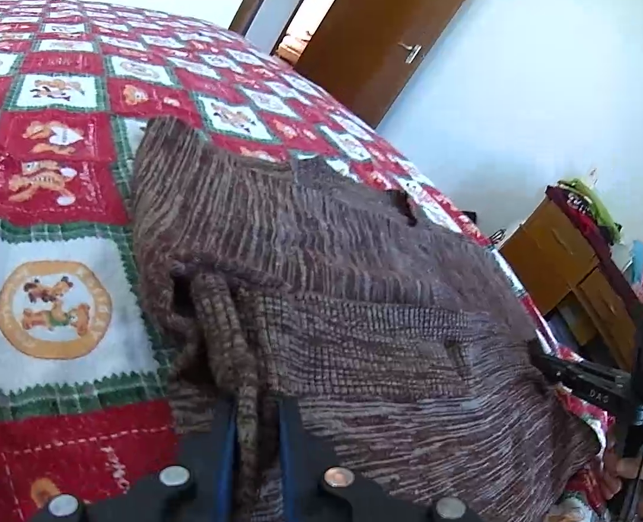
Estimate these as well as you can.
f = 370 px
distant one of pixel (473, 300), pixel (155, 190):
pixel (473, 300)
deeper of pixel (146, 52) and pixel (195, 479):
pixel (146, 52)
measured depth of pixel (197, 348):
13.0 cm
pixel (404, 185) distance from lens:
53.1 cm
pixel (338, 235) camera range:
27.6 cm
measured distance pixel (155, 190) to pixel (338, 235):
13.9 cm
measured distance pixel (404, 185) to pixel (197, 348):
46.1 cm
